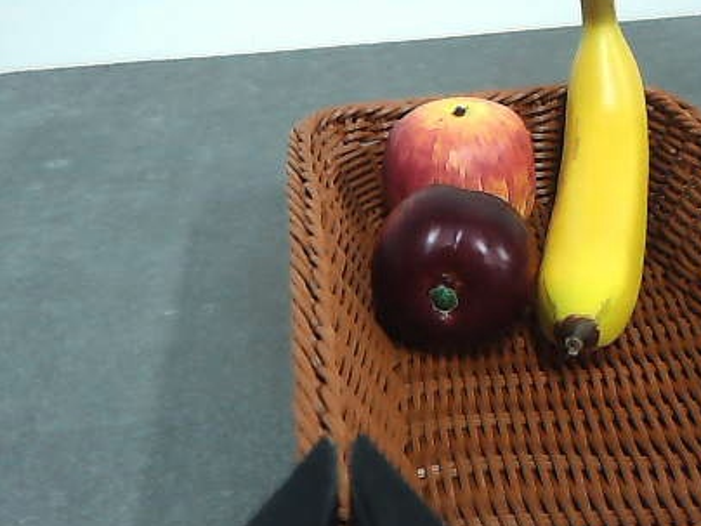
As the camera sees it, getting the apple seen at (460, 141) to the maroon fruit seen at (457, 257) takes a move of 0 inches left, 2 inches down and 2 inches back.
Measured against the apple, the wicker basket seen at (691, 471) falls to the right in the image.
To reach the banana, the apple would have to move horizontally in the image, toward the right.
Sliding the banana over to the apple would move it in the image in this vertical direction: up.
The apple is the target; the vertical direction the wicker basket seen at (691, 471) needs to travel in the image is up.
